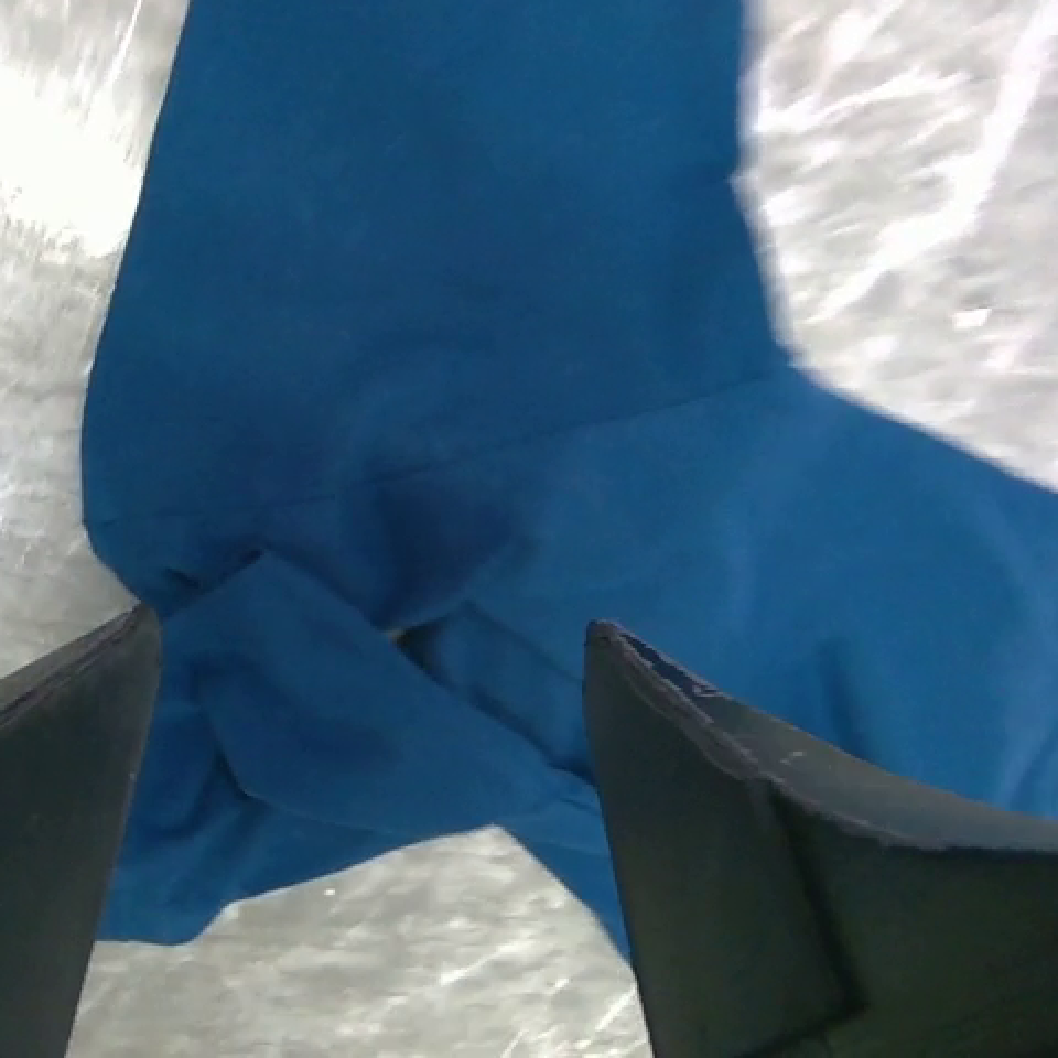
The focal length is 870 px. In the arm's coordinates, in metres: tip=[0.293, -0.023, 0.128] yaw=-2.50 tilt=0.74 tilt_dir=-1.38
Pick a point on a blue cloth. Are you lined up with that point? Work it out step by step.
Blue cloth: at (441, 375)
Going straight down, the gripper lands at: (250, 520)
Gap right in the image ≈ 0.063 m
Gap up in the image ≈ 0.039 m
Image right, in the arm's axes = (cos(yaw), sin(yaw)) = (cos(-2.50), sin(-2.50)) = (-0.801, -0.598)
Image up, in the arm's axes = (-sin(yaw), cos(yaw)) = (0.598, -0.801)
Move = gap right × image right + gap up × image up = 0.063 × (-0.801, -0.598) + 0.039 × (0.598, -0.801) = (-0.027, -0.069) m
Goal = tip + move = (0.293, -0.023) + (-0.027, -0.069) = (0.266, -0.092) m
Length of the move = √((-0.027)² + (-0.069)²) = 0.074 m
Lined up (within 0.02 m)? 0.074 ≥ 0.02, so no
